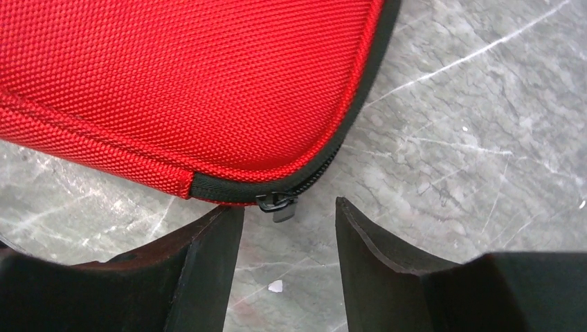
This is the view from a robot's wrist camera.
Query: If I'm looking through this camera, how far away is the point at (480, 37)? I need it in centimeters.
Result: 23.4 centimeters.
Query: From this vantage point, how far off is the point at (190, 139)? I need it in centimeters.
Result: Maybe 10.1 centimeters.
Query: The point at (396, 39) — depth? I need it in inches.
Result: 8.7 inches or so.
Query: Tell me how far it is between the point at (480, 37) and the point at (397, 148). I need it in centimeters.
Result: Around 11.5 centimeters.
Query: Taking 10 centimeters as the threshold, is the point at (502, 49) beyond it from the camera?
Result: Yes
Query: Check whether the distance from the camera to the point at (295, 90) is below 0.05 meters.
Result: No
